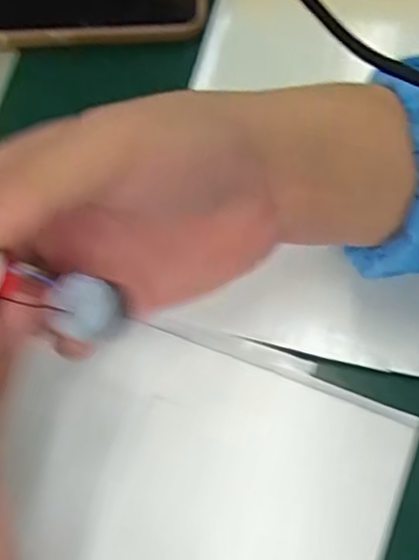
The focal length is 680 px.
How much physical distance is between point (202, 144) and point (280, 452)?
152mm

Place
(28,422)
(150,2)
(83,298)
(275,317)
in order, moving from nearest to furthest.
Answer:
(83,298), (28,422), (275,317), (150,2)

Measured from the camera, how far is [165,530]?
0.975ft

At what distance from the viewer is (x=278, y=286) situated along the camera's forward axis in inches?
12.95

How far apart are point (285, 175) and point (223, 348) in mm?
102

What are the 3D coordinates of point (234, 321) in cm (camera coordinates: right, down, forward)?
(1.2, 2.0, 32.8)

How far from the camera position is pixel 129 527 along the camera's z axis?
295 mm

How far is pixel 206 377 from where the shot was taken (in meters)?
0.317

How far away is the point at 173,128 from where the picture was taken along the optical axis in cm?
22.8

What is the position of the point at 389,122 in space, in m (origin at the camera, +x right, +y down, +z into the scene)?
(0.070, -0.061, 0.260)

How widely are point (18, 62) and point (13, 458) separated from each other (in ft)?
0.746

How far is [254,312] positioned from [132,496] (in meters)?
0.101

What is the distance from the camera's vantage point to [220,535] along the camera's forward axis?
11.75 inches

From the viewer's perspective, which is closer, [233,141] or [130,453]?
[233,141]

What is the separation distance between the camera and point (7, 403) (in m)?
0.293

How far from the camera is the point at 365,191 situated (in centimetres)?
26.2

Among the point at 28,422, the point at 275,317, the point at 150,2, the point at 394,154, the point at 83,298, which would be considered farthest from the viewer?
the point at 150,2

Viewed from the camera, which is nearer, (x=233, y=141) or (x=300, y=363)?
(x=233, y=141)

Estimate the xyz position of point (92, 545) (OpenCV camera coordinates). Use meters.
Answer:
(-0.049, 0.113, 0.290)

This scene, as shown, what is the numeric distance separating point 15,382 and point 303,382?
0.128 metres

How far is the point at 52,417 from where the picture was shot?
0.299m

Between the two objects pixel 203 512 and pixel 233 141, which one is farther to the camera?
pixel 203 512

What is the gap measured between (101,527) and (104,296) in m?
0.122
